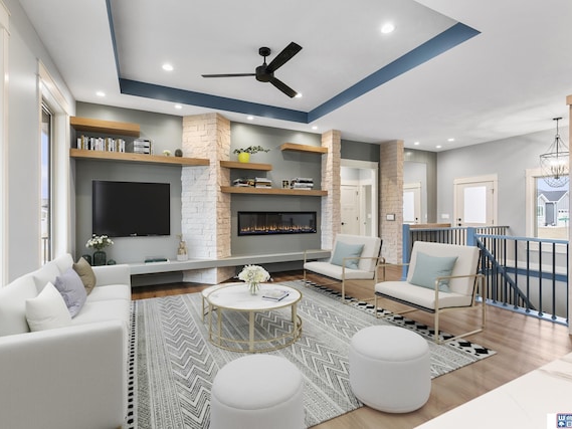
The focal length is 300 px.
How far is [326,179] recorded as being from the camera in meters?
6.24

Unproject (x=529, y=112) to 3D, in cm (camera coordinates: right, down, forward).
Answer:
(402, -169, 496)

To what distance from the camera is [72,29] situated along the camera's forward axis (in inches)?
108

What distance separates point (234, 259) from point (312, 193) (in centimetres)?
201

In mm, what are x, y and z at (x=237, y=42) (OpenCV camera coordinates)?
(-549, -1950, 3385)

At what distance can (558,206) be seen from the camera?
20.0ft

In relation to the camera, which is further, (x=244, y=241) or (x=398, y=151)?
(x=398, y=151)

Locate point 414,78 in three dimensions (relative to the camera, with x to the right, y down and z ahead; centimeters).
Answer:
(161, -170, 375)

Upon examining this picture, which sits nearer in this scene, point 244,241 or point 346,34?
point 346,34

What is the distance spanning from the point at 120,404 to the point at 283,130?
5.27 metres

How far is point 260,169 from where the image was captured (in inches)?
215

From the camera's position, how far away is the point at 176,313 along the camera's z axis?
360 centimetres

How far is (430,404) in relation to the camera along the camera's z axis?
1.90m

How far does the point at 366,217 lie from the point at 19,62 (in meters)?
8.10

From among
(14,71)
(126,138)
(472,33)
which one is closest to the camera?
(14,71)

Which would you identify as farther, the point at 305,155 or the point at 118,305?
the point at 305,155

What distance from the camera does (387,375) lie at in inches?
70.7

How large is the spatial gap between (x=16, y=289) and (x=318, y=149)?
5197 millimetres

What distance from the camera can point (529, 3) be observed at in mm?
2362

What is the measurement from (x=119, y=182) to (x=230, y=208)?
184cm

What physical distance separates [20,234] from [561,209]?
8.56 meters

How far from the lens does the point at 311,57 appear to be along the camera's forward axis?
12.2 ft

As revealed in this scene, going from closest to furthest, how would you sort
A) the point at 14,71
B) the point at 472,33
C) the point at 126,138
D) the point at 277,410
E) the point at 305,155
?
1. the point at 277,410
2. the point at 14,71
3. the point at 472,33
4. the point at 126,138
5. the point at 305,155
